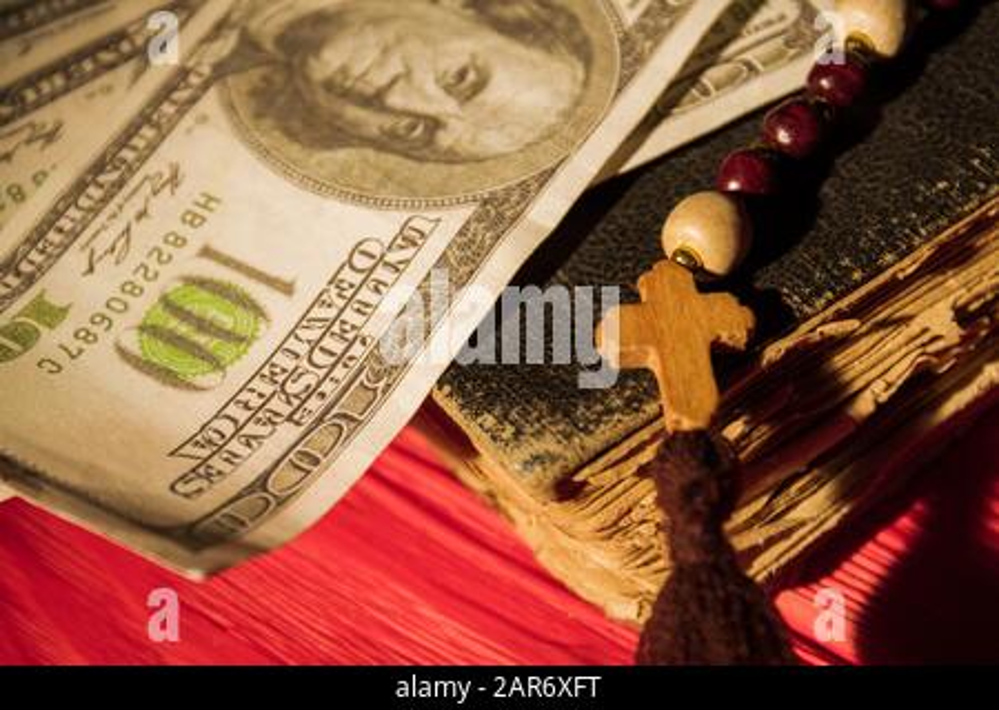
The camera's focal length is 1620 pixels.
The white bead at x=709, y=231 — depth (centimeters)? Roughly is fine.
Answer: It's about 28 centimeters away.
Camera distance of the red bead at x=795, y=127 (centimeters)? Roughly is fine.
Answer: That's 30 centimeters.
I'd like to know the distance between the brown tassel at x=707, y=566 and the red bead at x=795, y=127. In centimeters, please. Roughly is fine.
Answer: That's roughly 10 centimeters.
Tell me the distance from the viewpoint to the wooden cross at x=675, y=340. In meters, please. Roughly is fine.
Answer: The camera is 0.27 meters from the wooden cross at x=675, y=340.
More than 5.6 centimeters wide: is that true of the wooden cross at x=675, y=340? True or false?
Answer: false
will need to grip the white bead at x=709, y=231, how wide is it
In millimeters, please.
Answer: Maybe 15 millimeters.
